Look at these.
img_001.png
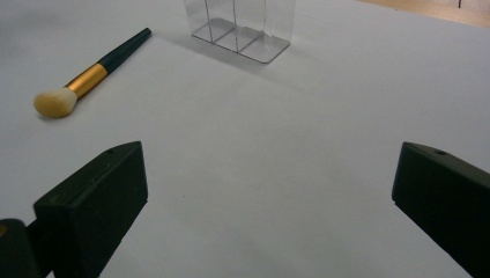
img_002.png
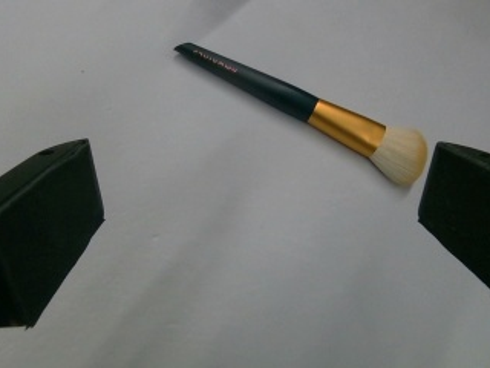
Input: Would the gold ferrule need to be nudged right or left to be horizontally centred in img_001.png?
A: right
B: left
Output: A
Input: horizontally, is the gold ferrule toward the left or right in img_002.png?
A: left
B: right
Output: B
